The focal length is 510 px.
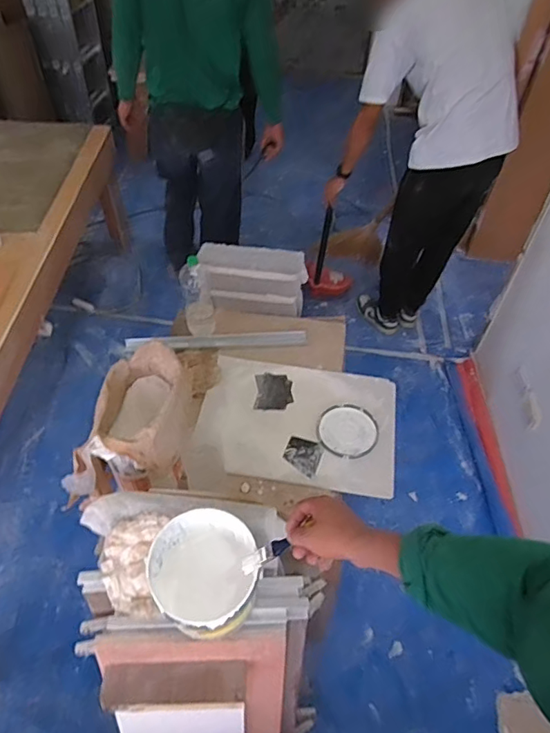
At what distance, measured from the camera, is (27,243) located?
1.75 meters

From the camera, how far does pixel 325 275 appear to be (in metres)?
2.66

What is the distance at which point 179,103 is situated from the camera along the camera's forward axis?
1.86 m

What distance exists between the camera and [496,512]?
5.969 ft

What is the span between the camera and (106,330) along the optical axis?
246.0 centimetres

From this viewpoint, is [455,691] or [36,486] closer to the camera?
[455,691]

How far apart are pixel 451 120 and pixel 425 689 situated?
1767 millimetres

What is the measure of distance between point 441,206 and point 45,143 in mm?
1698

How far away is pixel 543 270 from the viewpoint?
1.75m

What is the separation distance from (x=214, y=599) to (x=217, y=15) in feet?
5.83

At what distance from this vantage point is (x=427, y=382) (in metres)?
2.31

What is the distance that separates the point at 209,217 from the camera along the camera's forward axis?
224.3cm

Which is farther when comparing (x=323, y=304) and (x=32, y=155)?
(x=323, y=304)

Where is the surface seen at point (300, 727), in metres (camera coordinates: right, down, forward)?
(0.069, 0.958, 1.338)

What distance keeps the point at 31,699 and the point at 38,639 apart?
0.15 meters

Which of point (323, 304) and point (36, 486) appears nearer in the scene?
point (36, 486)

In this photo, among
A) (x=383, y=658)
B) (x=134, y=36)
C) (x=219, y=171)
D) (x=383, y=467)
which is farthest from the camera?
(x=219, y=171)

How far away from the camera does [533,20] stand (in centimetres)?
218.4

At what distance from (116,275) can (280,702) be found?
214.4cm

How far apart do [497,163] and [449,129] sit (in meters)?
0.34

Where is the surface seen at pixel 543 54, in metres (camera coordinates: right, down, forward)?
(1.205, -1.400, 2.268)

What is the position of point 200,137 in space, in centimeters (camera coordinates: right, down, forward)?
(-29.0, -89.6, 197.1)

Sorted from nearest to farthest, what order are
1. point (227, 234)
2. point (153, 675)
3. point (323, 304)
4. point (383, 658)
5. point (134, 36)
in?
point (153, 675), point (383, 658), point (134, 36), point (227, 234), point (323, 304)
